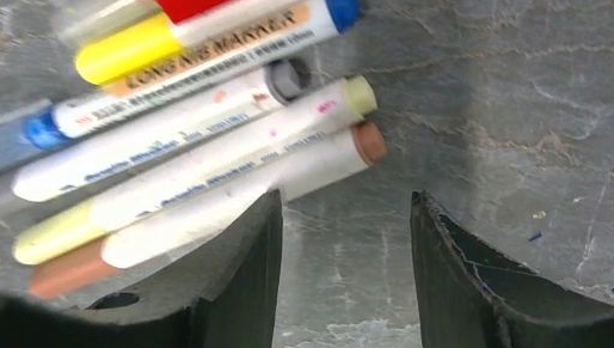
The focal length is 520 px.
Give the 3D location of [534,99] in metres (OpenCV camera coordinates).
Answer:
(0.066, -0.021, 0.142)

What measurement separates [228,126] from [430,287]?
0.256 feet

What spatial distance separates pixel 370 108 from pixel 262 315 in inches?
2.63

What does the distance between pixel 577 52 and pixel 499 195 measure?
0.05m

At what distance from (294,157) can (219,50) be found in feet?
0.12

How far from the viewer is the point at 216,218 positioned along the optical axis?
0.16 metres

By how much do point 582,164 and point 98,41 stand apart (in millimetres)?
145

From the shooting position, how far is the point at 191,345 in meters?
0.06

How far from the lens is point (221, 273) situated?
8.9cm

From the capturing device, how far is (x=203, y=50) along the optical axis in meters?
0.14

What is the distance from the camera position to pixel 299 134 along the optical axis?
0.15 meters

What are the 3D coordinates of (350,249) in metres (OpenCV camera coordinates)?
(0.014, 0.024, 0.165)

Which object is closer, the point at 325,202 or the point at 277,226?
the point at 277,226

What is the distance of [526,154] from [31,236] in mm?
156

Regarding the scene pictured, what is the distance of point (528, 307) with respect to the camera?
6.8 centimetres

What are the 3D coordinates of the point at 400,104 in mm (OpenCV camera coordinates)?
(28, -20, 149)

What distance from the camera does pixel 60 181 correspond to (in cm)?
16.4

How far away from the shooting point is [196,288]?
0.08 m

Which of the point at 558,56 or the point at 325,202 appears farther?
the point at 325,202

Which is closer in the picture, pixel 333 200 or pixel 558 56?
pixel 558 56

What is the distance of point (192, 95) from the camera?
0.15 m
